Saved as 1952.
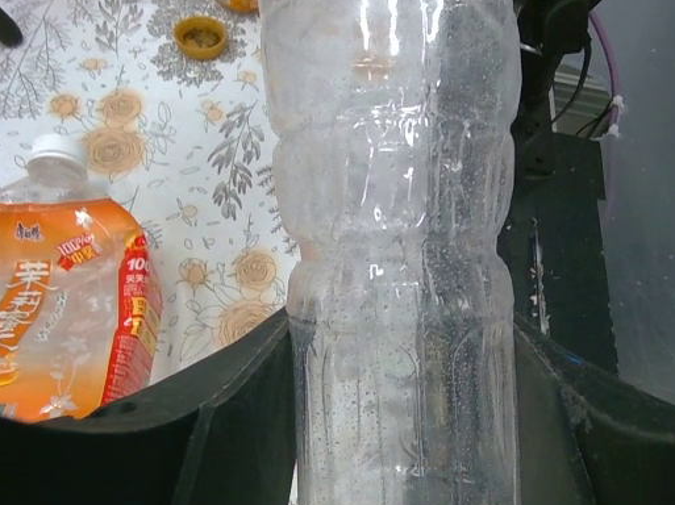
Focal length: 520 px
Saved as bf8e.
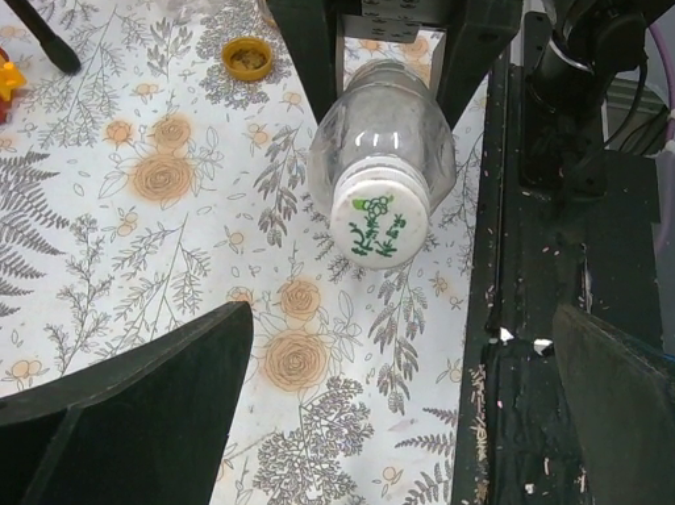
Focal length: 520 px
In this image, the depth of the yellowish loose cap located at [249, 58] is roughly 17 inches.
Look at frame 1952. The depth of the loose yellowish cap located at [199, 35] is 17 inches.
